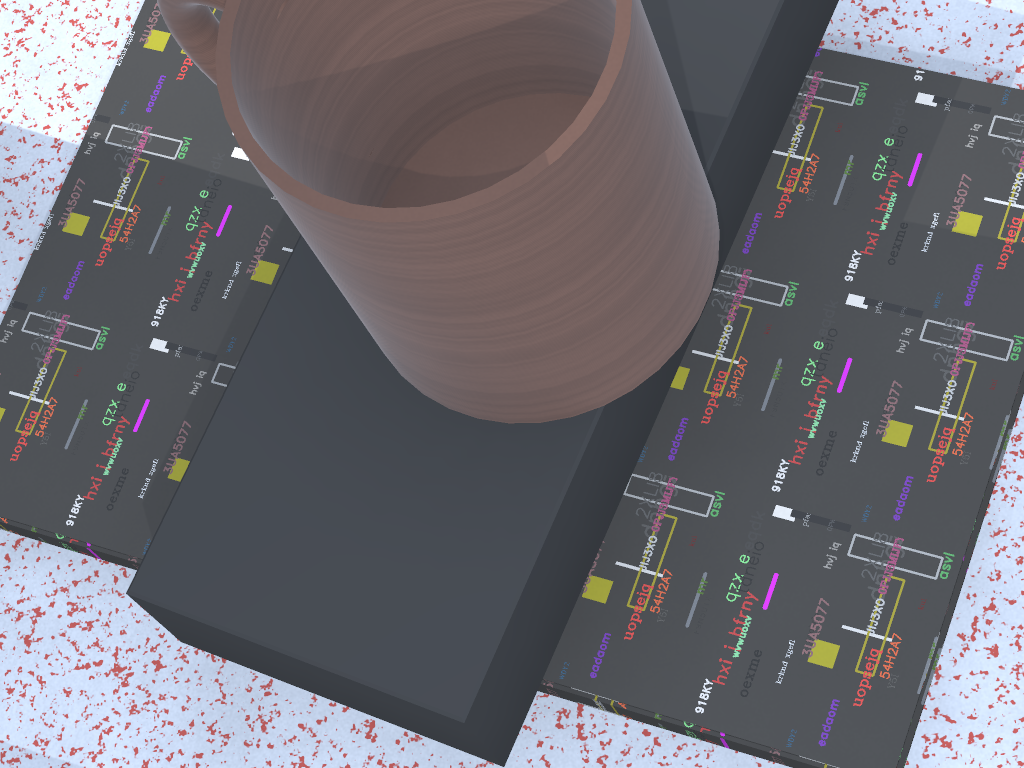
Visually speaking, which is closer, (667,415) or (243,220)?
(667,415)

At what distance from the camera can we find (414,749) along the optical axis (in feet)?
2.062

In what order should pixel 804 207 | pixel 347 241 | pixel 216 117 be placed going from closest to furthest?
pixel 347 241 → pixel 804 207 → pixel 216 117

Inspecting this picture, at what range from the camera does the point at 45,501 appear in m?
0.664

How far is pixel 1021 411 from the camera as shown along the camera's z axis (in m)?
0.626

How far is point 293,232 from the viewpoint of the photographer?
677 millimetres

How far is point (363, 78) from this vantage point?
594 mm

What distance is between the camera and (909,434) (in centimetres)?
62.0

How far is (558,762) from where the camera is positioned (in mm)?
619

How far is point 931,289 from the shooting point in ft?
2.074

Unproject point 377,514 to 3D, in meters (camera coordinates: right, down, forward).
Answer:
(-0.029, 0.028, 0.601)

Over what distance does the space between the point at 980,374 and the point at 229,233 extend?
0.188 m

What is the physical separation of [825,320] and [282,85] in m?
0.147

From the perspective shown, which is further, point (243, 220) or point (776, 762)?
point (243, 220)

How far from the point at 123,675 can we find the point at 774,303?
0.579ft

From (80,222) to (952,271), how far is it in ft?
0.715

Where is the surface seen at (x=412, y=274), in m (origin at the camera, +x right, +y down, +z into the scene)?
(-0.019, -0.021, 0.532)

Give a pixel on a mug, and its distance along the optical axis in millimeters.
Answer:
(454, 120), 629 millimeters
